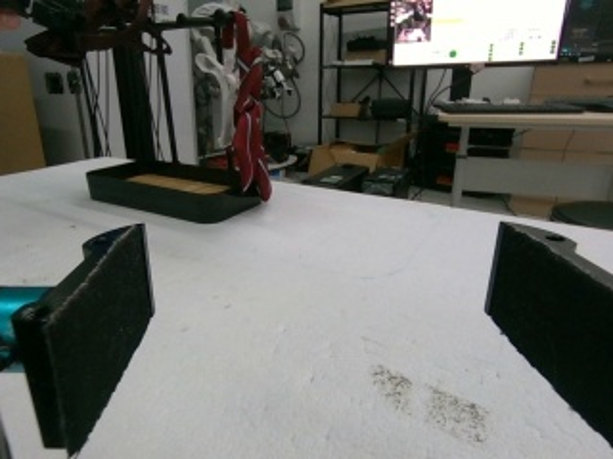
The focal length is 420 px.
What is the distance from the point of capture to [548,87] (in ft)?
7.231

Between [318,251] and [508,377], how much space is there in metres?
0.169

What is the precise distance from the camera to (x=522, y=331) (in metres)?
0.095

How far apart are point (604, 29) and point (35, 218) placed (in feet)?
6.102

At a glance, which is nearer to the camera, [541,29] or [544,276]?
[544,276]

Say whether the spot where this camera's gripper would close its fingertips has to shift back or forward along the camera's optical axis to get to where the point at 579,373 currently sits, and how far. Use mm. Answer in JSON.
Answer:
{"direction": "back", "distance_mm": 35}

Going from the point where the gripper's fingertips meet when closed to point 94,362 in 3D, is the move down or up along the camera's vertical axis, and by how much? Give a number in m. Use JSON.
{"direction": "down", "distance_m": 0.017}

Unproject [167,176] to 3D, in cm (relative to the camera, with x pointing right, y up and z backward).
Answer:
(-18.3, 6.9, -53.4)

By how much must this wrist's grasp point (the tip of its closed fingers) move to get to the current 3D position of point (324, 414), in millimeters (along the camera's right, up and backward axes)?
(7, -73, -66)

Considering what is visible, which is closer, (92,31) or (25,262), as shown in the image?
(25,262)

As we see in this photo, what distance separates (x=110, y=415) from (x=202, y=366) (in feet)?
0.154

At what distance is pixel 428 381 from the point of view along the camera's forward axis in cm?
19.9

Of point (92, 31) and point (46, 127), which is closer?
point (92, 31)

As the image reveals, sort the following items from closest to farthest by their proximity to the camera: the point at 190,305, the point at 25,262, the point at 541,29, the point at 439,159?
the point at 190,305 < the point at 25,262 < the point at 541,29 < the point at 439,159

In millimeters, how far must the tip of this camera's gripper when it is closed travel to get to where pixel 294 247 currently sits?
235

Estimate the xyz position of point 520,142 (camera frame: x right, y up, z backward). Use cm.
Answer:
(117.8, 48.4, -239.3)

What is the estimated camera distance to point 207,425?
0.170 meters

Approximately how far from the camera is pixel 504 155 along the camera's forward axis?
2.567 meters

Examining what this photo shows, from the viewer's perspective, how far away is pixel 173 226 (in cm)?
38.9

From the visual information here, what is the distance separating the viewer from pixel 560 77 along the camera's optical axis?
85.48 inches

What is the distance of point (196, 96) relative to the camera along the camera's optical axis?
3.133 meters

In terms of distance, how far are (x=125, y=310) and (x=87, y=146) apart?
2356 millimetres

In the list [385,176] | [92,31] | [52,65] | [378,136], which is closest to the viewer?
[92,31]

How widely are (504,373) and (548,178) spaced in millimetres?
1729

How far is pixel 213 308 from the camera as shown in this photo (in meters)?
0.253

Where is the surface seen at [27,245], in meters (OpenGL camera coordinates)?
(-0.242, -0.014, -0.342)

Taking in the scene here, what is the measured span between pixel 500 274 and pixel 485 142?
274.1cm
